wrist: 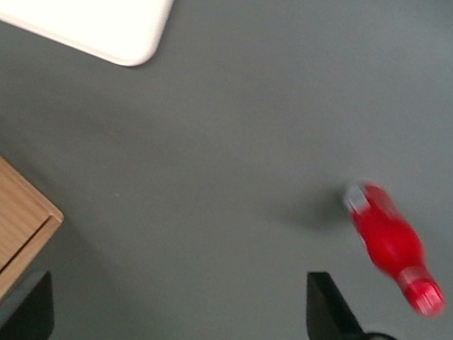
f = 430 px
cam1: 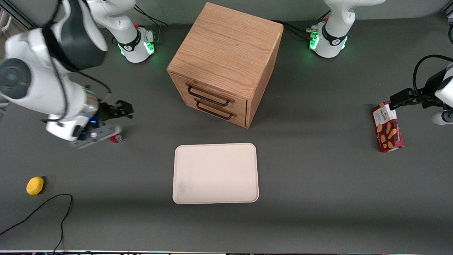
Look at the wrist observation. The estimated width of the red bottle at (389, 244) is 0.050 meters.
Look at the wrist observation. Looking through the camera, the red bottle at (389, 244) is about 0.405 meters away.
